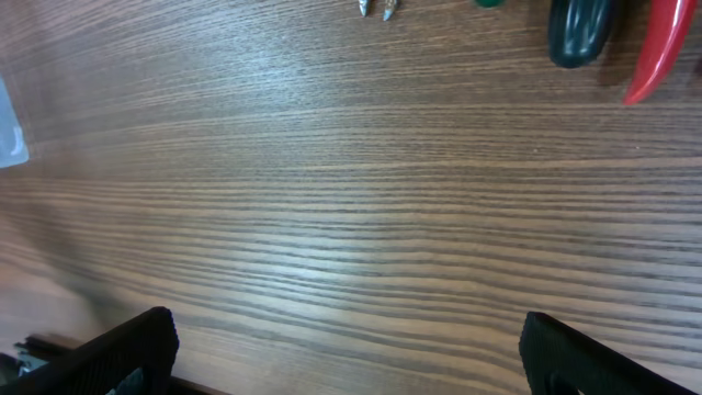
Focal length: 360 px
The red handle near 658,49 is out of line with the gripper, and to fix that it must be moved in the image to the left.
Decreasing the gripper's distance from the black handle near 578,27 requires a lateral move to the right.
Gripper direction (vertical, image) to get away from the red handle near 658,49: down.
